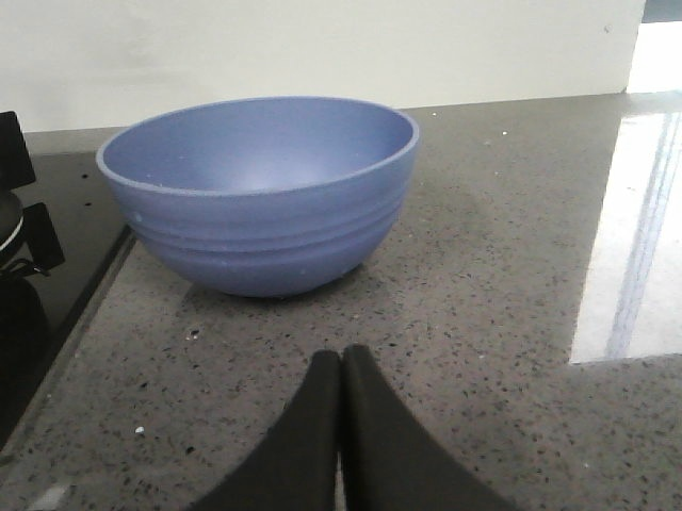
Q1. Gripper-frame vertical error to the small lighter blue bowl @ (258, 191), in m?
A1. up: 0.022m

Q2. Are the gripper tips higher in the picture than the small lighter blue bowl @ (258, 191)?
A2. no

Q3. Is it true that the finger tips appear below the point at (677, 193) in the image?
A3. yes

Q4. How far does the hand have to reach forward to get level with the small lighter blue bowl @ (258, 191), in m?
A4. 0.088m

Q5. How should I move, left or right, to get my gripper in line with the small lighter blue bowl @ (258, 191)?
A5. left

